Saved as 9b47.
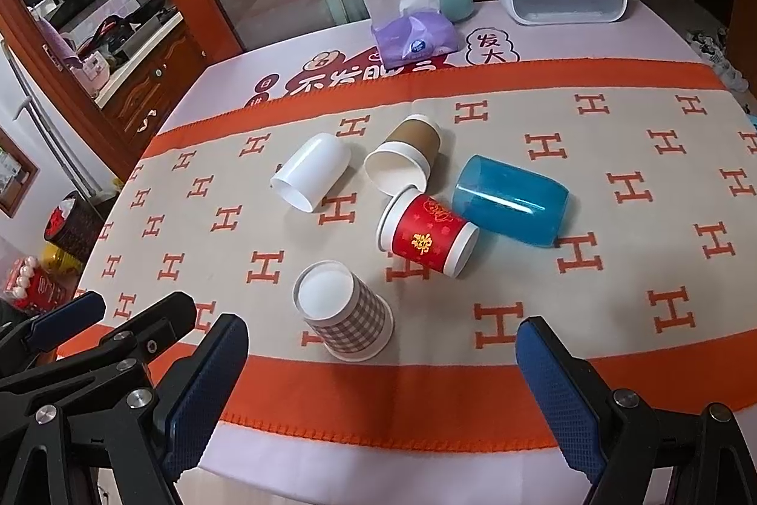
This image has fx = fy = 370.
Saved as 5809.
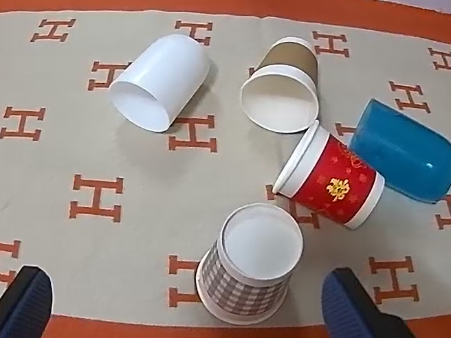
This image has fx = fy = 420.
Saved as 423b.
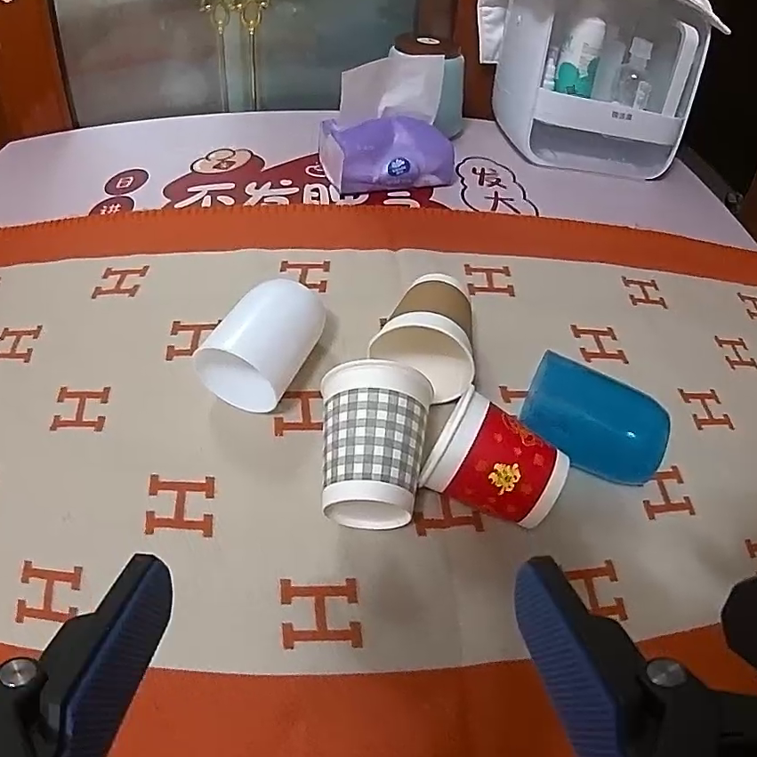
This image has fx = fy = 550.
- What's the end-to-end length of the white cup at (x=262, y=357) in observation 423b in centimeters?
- 10.5 centimetres.
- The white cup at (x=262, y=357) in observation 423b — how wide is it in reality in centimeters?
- 6.7 centimetres.
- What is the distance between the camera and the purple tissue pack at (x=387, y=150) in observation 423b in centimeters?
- 56.6 centimetres.
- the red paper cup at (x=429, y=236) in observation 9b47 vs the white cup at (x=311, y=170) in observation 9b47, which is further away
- The white cup.
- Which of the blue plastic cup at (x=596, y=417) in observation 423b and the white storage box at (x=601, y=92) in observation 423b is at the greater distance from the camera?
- The white storage box.
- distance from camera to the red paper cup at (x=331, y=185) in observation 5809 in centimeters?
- 32.9 centimetres.
